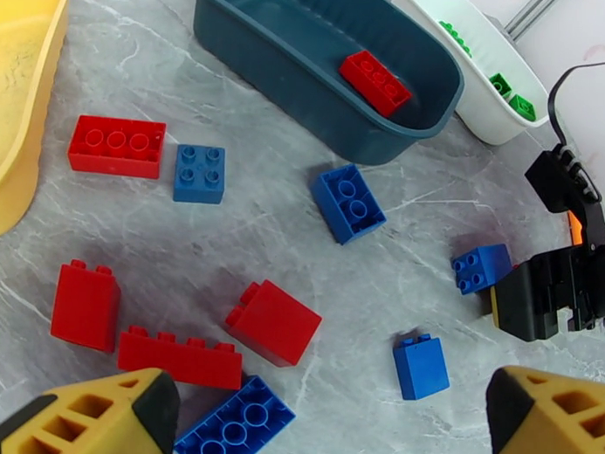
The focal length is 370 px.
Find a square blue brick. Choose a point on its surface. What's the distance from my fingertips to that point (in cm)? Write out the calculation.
Where the fingertips would meet: pixel (343, 392), depth ≈ 9.0 cm
Square blue brick: pixel (200, 174), depth ≈ 21.5 cm
Ahead = object depth - fingertip depth = 21.5 - 9.0 = 12.5 cm
Right of the fingertips ≈ -8.5 cm
Down from the fingertips ≈ -7.2 cm
Distance = √(ahead² + right² + down²) = √(12.5² + (-8.5)² + (-7.2)²) = 16.7 cm
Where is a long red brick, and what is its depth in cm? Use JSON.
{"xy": [115, 147], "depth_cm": 19.3}
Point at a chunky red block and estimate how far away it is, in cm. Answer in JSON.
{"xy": [272, 322], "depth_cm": 18.5}
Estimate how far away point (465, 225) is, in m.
0.32
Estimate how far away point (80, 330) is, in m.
0.14
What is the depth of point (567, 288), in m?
0.21
